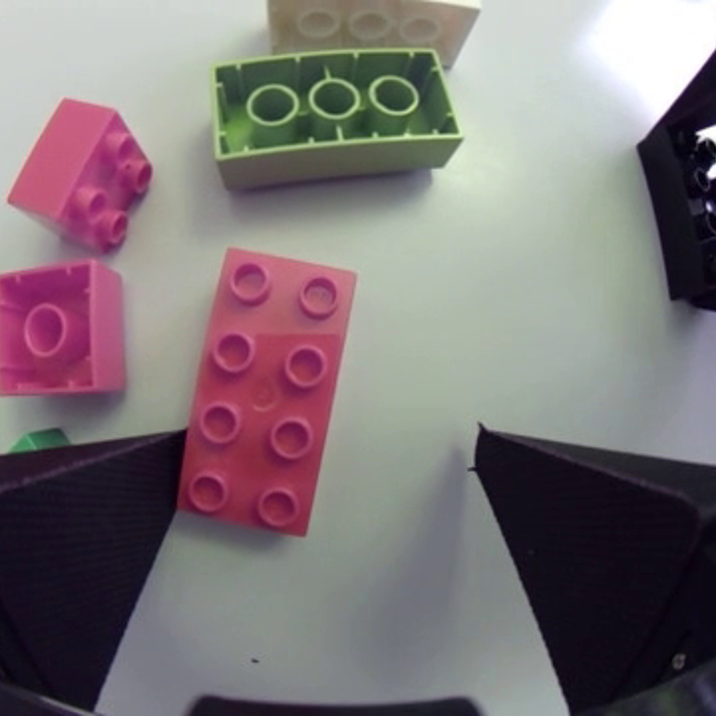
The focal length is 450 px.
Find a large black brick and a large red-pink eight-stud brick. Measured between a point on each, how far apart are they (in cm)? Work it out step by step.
Large black brick: pixel (705, 195), depth ≈ 11.3 cm
Large red-pink eight-stud brick: pixel (263, 390), depth ≈ 9.6 cm
Offset across the image ≈ 15.7 cm
Depth offset = 11.3 − 9.6 = 1.7 cm
Straight-line distance = √(offset across the image² + depth offset²) = √(15.7² + 1.7²) = 15.8 cm
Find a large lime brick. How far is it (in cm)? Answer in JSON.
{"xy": [337, 116], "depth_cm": 10.4}
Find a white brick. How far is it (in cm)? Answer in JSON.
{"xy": [372, 20], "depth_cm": 11.2}
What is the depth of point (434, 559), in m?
0.115
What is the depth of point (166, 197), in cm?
12.1
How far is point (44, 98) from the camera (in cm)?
12.1
